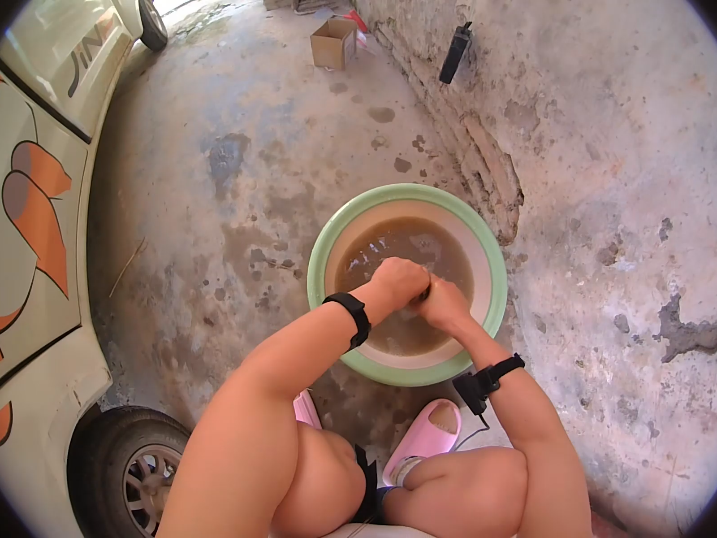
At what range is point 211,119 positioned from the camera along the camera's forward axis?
2.218 ft

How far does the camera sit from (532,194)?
0.409 meters

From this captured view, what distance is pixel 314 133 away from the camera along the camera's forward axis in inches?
26.46

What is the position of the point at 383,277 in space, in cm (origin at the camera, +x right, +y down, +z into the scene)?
(3.5, 1.3, 39.0)

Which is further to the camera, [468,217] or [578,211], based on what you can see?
[468,217]

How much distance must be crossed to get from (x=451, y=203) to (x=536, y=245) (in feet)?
0.614

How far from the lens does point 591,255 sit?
1.005 ft

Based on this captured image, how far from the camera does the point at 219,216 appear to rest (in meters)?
0.628

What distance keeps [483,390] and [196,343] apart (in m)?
0.618

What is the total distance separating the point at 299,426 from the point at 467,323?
0.272 metres

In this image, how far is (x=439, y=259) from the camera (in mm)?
559

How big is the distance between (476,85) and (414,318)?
0.497 m

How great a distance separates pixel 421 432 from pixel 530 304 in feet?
1.182

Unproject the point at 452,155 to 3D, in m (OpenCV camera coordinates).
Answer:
(0.244, -0.294, 0.648)

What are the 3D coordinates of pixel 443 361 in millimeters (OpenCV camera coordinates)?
(154, 167, 466)

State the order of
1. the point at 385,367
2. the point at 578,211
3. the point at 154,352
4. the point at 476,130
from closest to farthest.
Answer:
the point at 578,211, the point at 385,367, the point at 476,130, the point at 154,352

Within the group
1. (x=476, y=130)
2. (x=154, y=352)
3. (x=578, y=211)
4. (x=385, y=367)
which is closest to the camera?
(x=578, y=211)

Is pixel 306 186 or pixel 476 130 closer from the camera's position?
pixel 476 130

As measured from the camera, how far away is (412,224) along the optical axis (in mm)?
574

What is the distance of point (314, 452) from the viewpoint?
202 millimetres

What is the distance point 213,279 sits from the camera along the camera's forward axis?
602mm

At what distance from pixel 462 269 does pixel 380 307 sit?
0.890 ft

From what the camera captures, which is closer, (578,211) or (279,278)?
(578,211)
